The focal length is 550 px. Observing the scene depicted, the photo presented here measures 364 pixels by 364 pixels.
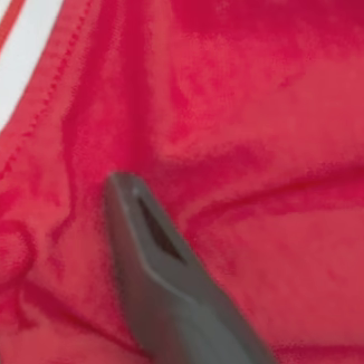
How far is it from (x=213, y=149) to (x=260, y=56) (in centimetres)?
2.6

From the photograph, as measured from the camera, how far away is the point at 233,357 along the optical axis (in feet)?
0.242

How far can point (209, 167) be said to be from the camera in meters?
0.104

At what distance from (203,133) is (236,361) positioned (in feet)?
0.151

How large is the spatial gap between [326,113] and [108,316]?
0.057 metres

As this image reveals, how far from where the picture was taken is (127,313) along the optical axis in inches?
3.53

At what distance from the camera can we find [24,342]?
8.5 cm

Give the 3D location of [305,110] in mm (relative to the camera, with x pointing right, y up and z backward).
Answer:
(22, 14, -113)

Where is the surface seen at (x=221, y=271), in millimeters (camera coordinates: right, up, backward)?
(6, -15, -98)

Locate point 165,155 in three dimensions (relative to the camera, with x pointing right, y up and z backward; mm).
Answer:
(-3, 5, -102)

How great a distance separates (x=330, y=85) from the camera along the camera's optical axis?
0.117 meters

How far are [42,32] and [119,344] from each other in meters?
0.063

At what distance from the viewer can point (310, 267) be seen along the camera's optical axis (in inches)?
3.99

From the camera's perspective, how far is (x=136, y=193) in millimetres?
97

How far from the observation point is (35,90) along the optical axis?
103 mm

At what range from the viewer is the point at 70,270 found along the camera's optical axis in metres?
0.092
